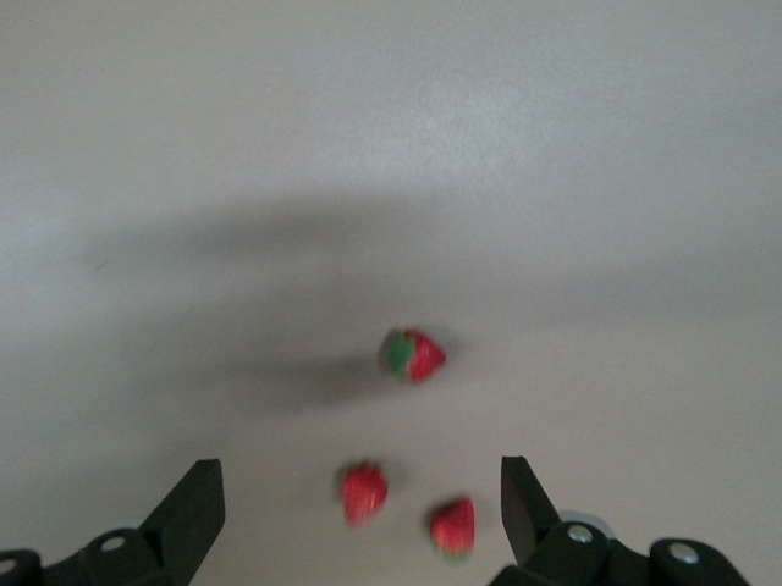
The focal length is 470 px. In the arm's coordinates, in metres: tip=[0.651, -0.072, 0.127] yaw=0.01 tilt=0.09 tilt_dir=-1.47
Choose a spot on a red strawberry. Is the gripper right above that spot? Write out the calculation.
Red strawberry: at (364, 487)
Going straight down, the gripper lands at: (373, 344)
Error right in the picture ≈ -0.007 m
Error up in the picture ≈ -0.089 m
Picture right, in the arm's axes = (cos(yaw), sin(yaw)) = (cos(0.01), sin(0.01)) = (1.000, 0.010)
Picture up, in the arm's axes = (-sin(yaw), cos(yaw)) = (-0.010, 1.000)
Move = error right · picture right + error up · picture up = -0.007 · (1.000, 0.010) + (-0.089) · (-0.010, 1.000) = (-0.006, -0.089) m
Target = tip + move = (0.651, -0.072) + (-0.006, -0.089) = (0.645, -0.161) m
Length of the move = √((-0.006)² + (-0.089)²) = 0.089 m
Lined up (within 0.02 m)? 0.089 ≥ 0.02, so no
